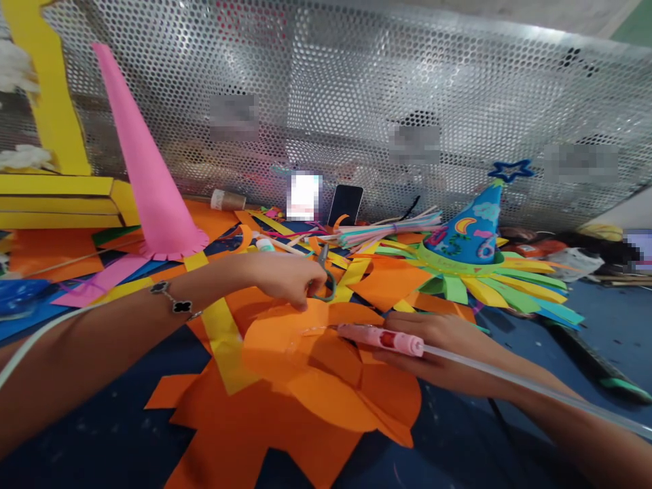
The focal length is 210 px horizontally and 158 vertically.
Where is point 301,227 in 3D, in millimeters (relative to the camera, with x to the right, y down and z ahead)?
(-63, -58, 531)

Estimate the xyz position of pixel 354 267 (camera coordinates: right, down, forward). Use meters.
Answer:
(0.055, 0.059, 0.410)

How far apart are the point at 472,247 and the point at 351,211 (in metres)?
0.28

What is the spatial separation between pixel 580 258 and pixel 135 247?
91.0 centimetres

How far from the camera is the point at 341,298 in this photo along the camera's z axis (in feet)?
1.15

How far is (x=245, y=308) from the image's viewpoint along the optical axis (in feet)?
1.00

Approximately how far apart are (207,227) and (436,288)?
49.8cm

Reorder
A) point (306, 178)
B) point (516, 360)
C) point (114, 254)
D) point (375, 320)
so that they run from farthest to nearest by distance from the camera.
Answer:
1. point (306, 178)
2. point (114, 254)
3. point (375, 320)
4. point (516, 360)

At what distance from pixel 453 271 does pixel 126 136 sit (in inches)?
22.39

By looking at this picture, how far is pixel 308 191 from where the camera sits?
0.51 meters

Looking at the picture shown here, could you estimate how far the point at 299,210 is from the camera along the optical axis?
51.6 cm

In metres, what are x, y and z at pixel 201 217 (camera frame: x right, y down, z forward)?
(-0.296, -0.086, 0.492)

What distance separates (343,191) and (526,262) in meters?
0.44

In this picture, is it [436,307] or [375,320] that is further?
[436,307]

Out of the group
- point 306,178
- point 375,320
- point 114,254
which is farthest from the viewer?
point 306,178

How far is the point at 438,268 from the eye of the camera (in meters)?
0.41

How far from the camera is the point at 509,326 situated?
1.204 ft

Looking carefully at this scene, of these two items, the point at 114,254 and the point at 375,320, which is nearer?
the point at 375,320

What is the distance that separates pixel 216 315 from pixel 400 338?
0.24 meters

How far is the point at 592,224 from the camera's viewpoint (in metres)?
0.60

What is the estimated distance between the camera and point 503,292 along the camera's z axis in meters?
0.35

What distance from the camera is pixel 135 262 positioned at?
0.35 meters
